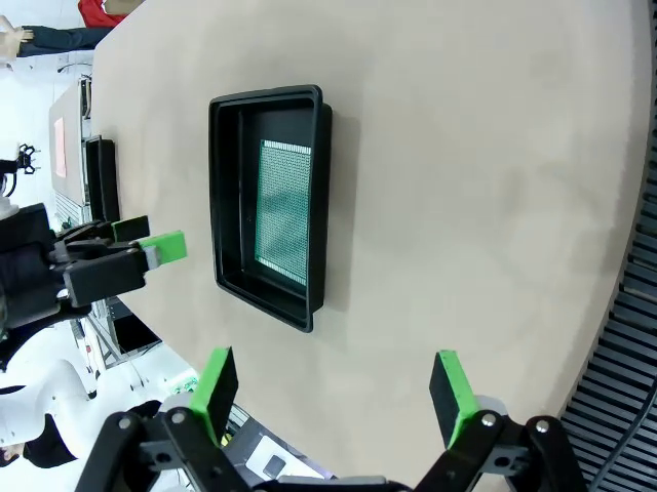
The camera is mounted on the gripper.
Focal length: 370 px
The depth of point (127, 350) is 96 inches.
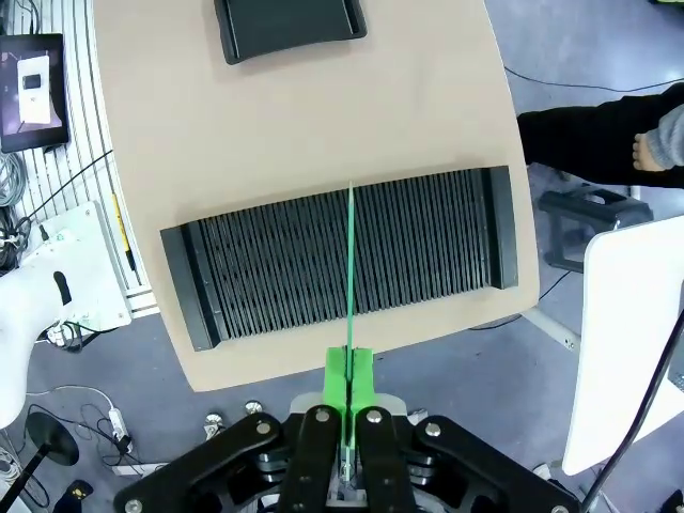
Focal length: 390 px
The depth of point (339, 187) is 21 inches.
